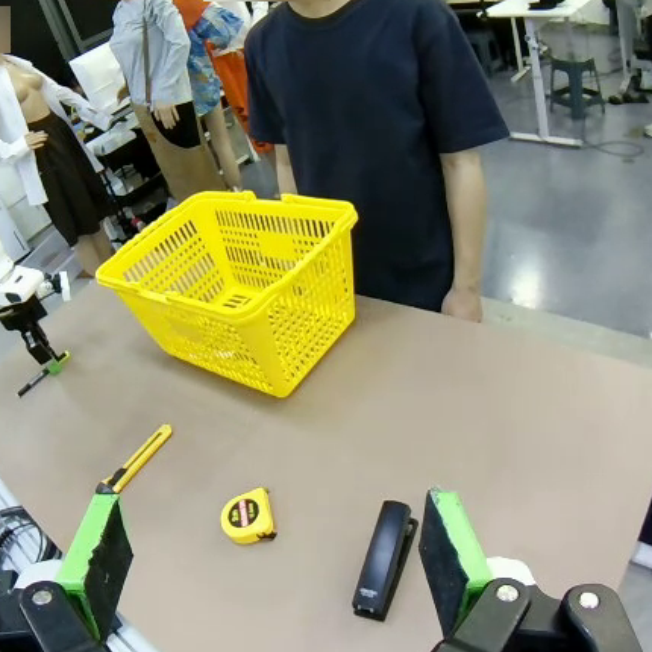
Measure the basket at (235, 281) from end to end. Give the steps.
True size ≈ 37.7 cm
Endpoints: (101, 284), (354, 300)
Apparent size = √((354 − 101)² + (300 − 284)²) = 254 px
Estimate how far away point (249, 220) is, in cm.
88.2
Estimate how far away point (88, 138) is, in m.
2.892
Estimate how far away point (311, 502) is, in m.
0.623
